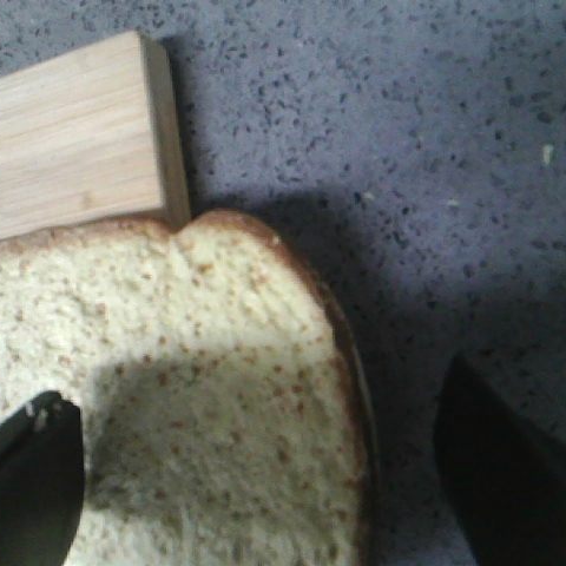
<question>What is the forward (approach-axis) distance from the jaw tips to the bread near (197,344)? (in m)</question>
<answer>0.015 metres</answer>
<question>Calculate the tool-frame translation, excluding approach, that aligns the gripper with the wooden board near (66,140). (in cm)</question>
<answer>Left by 5.3 centimetres; up by 4.7 centimetres</answer>
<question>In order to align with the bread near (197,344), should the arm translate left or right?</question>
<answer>Left</answer>
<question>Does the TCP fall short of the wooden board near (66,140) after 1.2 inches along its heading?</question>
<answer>Yes</answer>
